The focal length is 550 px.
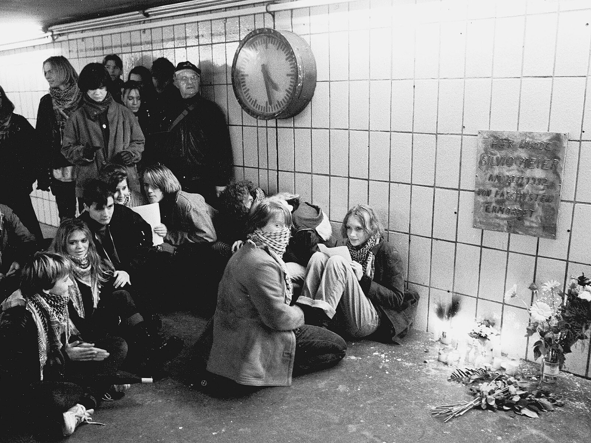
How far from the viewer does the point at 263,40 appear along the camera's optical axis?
484 cm

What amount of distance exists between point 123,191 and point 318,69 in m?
2.00

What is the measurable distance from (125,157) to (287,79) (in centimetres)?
193

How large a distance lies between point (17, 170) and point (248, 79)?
8.58 feet

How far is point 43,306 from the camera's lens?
132 inches

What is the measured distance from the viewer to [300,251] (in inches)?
186

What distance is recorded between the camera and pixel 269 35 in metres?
4.77

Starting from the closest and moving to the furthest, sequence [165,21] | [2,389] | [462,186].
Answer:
[2,389] < [462,186] < [165,21]

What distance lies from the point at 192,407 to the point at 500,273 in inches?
94.1

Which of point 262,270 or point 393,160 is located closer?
point 262,270

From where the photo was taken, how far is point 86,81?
17.6 ft

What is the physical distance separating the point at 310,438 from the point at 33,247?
2833mm

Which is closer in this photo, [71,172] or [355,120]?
[355,120]

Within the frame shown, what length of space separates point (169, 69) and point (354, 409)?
417cm

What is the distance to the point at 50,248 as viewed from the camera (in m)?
3.91

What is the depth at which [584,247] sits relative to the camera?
3.72 m

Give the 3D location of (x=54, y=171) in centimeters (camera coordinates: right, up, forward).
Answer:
(-274, 56, 623)

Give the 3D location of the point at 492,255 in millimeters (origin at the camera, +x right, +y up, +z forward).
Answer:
(1463, -250, 4132)

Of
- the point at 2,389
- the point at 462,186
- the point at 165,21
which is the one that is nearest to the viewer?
the point at 2,389

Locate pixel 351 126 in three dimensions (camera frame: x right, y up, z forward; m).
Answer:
(0.48, 0.81, 4.74)

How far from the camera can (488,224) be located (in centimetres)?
409

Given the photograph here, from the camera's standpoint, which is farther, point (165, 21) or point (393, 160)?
point (165, 21)

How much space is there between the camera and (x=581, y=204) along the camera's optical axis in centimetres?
368
